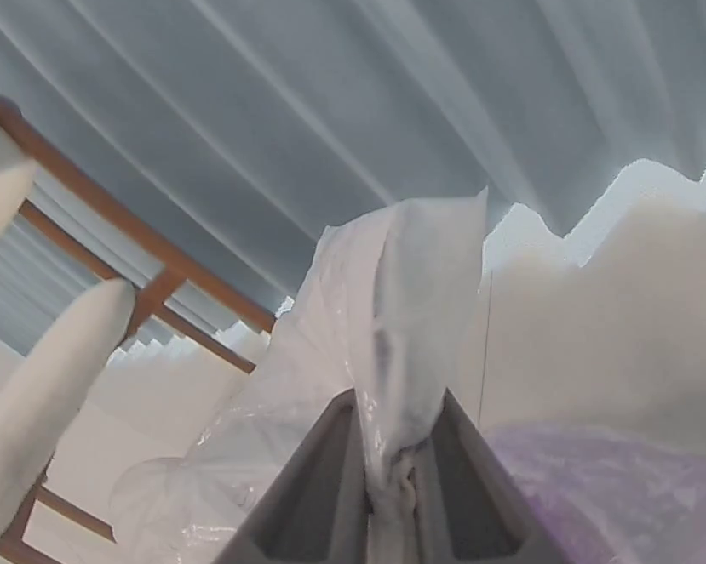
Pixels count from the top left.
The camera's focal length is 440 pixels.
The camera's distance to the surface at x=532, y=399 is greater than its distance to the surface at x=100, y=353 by 80mm.
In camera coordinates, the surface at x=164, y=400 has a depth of 1237mm.
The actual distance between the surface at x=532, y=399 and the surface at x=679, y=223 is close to 301mm.
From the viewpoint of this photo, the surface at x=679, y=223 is 489mm away.
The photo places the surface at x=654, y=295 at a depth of 477mm.
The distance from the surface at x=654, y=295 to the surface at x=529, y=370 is 186mm.
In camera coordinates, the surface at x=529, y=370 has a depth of 562mm.
